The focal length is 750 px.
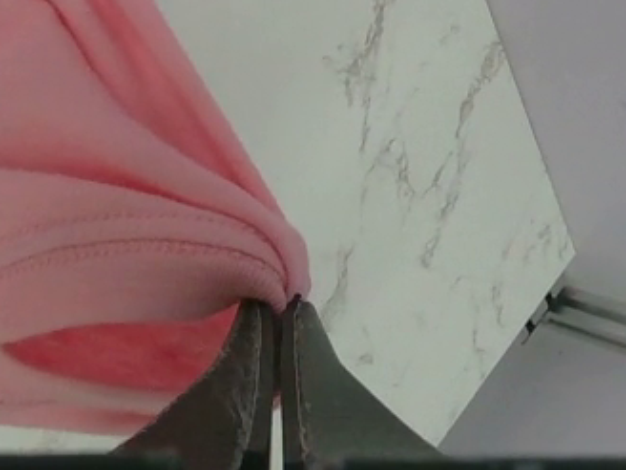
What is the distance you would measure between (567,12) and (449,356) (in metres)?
0.233

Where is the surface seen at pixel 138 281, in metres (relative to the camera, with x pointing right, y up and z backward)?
(-0.037, -0.010, -0.159)

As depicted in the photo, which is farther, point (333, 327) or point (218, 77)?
point (333, 327)

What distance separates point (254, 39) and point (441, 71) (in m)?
0.139

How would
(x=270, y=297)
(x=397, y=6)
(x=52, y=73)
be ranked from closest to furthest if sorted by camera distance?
1. (x=270, y=297)
2. (x=52, y=73)
3. (x=397, y=6)

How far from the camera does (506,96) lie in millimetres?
492

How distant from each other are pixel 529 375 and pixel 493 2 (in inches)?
12.16

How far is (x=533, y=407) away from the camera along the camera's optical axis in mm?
597

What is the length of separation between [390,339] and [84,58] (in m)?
0.311

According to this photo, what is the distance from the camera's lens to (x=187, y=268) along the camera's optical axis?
6.17 inches

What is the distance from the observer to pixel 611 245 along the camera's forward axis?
557mm

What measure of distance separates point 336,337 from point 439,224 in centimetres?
10.2

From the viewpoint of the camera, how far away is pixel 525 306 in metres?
0.561

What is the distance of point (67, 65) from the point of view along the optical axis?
7.74 inches

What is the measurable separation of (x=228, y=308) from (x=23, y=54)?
90mm

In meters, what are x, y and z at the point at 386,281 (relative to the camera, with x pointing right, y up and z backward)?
(0.044, -0.028, -0.455)

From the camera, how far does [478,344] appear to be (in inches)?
20.94

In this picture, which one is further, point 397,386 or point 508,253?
point 508,253

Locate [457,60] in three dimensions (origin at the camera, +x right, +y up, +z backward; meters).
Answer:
(0.087, 0.106, -0.453)

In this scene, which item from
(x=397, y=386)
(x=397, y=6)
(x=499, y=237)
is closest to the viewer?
(x=397, y=6)

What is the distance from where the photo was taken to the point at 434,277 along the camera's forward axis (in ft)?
1.585

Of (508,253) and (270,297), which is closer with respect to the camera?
(270,297)

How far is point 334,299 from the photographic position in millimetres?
428
